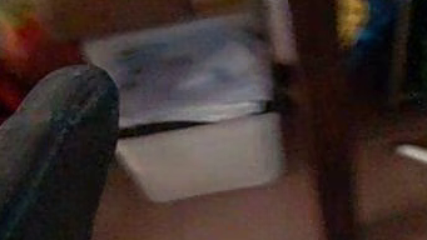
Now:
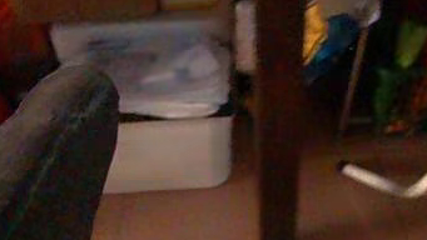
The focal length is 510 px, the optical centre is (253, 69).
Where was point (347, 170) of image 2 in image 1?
[404, 151]
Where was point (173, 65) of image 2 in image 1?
[208, 66]
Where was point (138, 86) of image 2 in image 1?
[175, 93]
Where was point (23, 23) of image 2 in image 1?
[55, 42]
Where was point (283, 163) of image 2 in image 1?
[336, 156]
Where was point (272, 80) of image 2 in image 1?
[313, 74]
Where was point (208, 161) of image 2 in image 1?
[258, 159]
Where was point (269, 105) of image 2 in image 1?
[314, 100]
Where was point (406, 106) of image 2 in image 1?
out of view
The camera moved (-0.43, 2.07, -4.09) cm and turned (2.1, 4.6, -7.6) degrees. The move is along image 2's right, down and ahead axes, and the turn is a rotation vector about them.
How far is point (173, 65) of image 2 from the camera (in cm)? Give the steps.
Match in image 1: (208, 66)
Lens distortion: small
With the camera's turn undone = (208, 66) rotated by (-2.1, -4.6, 7.6) degrees = (166, 76)
Disparity in y = 76 - 65 = 11 px
Pixels from centre = 76 - 69 = 7 px
Depth = (focal length * move down - pixels from centre * move ahead) / disparity = (510 * 2.07 - 7 * (-4.09)) / 11 = (1055.7 - (-28.63)) / 11 = 1084.33 / 11 = 98.6 cm
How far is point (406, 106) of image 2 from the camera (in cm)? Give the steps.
Match in image 1: out of view, so can't triangulate
Depth: about 112.0 cm
